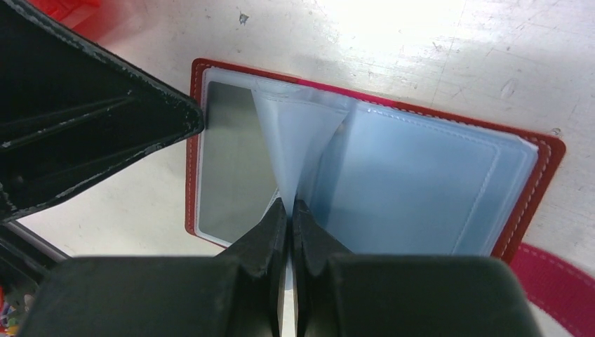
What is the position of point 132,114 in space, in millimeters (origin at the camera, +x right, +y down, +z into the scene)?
(-64, -21, 120)

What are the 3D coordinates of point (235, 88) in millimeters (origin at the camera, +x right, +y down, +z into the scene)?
(-29, -39, 148)

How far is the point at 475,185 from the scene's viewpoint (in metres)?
0.115

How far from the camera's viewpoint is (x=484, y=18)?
0.103 m

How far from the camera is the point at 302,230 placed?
0.100 meters

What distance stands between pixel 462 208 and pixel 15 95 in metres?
0.159

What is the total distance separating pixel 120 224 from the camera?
8.89 inches

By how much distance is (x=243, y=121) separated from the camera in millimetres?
151

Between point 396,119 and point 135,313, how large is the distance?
0.113m

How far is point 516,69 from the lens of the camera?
103mm

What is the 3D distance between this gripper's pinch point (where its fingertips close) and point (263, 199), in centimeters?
1.7

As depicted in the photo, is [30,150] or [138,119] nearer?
[30,150]

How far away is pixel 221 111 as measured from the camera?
15.4cm

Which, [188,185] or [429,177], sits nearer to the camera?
[429,177]

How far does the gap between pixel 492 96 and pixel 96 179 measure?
148mm

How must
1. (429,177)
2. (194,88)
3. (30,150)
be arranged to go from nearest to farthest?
(30,150) → (429,177) → (194,88)

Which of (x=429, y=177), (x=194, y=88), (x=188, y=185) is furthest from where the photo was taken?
(x=188, y=185)

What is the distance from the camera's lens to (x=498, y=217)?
11.5 centimetres

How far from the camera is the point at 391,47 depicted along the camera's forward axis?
0.117 m

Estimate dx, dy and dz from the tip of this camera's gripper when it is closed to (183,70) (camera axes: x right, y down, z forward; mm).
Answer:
(-57, -70, 13)

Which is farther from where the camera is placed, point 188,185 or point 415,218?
point 188,185

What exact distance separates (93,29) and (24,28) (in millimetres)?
111

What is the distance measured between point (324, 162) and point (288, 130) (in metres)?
0.024

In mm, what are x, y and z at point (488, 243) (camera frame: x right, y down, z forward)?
(76, 30, 119)

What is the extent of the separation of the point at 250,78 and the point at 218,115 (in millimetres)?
26

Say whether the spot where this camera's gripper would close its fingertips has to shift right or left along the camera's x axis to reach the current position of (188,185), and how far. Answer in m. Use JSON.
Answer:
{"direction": "left", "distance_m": 0.061}

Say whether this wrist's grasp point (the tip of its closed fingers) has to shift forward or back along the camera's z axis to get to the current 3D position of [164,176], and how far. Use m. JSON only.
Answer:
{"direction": "forward", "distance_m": 0.042}
